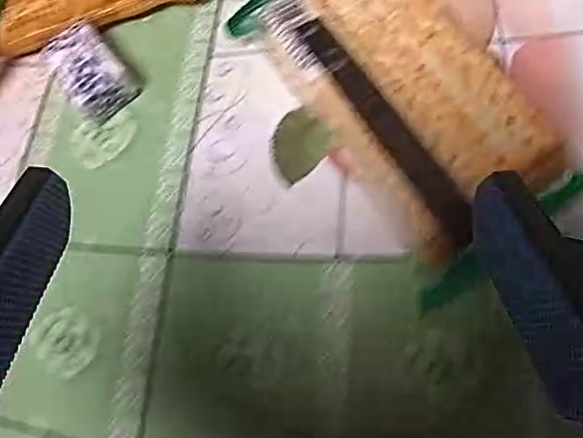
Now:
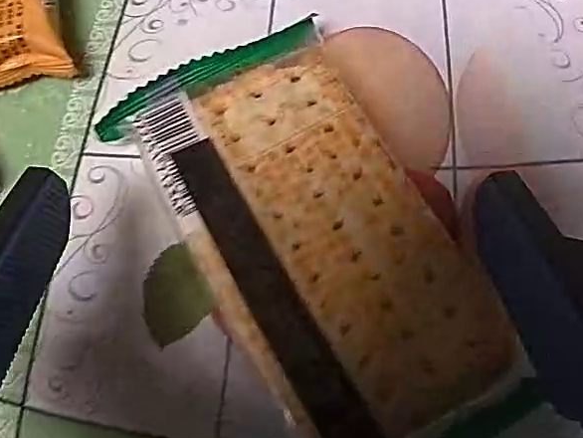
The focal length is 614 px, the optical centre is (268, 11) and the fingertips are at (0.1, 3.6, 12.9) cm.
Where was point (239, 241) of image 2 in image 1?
[352, 80]
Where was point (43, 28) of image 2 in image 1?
out of view
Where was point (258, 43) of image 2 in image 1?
out of view
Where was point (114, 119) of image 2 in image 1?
[242, 16]
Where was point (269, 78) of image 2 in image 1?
out of view
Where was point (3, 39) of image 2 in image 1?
out of view
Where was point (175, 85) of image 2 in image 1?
out of view
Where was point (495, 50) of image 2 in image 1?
out of view
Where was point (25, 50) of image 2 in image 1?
out of view
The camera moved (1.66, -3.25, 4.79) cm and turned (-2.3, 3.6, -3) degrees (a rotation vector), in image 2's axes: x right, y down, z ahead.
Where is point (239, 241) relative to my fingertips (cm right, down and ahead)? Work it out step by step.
In image 1: (352, 80)
Lens distortion: noticeable, but triangulation still works here
With the camera's turn undone = (352, 80) rotated by (2.3, -3.6, 3) degrees = (310, 58)
Disparity in y = 58 - 241 = -183 px
Pixels from centre = 58 - 11 = 47 px
Depth = (focal length * move down - pixels from centre * move ahead) / disparity = (614 * (-3.25) - 47 * 4.79) / (-183) = (-1995.5 - 225.13) / (-183) = -2220.63 / (-183) = 12.1 cm
Right of the camera ≈ -0.6 cm
Down from the camera ≈ 4.8 cm
From the fingertips = (right, down, depth) - fingertips = (-0.6, 4.8, 12.1) - (0.1, 3.6, 12.9) = (-0.7, 1.2, -0.8) cm
Between the fingers? yes
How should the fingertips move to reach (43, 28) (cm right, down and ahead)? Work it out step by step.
In image 1: out of view, so can't triangulate
Estimated depth ≈ 16.1 cm
Right of the camera ≈ -6.2 cm
Down from the camera ≈ 0.5 cm
From the fingertips = (right, down, depth) - fingertips = (-6.2, 0.5, 16.1) - (0.1, 3.6, 12.9) = (-6.3, -3.1, 3.2) cm
Between the fingers? no
